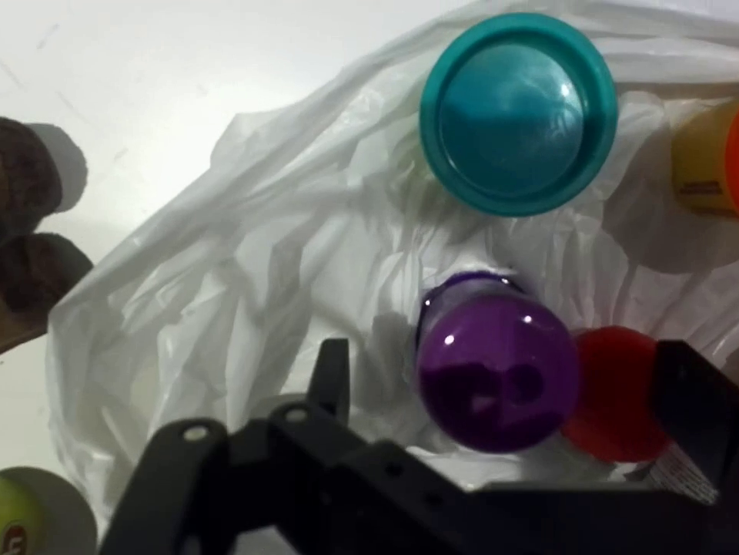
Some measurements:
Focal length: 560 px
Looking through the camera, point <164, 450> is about 0.104 metres away.
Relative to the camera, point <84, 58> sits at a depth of 0.202 metres.
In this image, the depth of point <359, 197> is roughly 0.170 metres.
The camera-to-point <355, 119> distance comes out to 0.164 metres.
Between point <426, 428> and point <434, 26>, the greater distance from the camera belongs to point <426, 428>.
